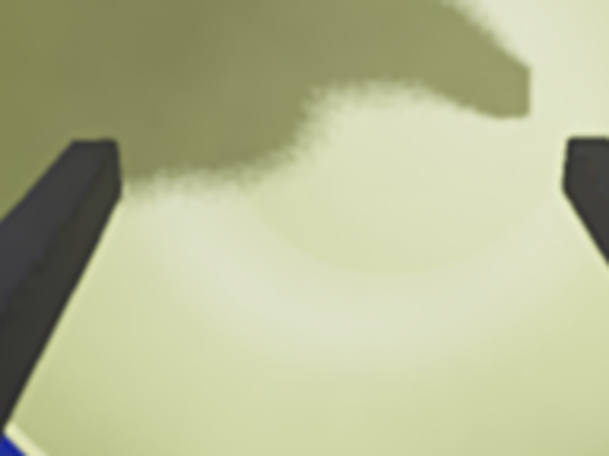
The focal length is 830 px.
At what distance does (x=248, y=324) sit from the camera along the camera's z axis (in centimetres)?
18.5

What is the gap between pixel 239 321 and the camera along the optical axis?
0.184 m

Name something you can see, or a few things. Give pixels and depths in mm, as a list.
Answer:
- bowl (391,77): 165 mm

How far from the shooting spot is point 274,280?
0.604ft

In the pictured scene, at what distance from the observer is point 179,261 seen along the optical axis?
0.584 feet

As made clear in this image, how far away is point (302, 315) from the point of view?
0.616 ft
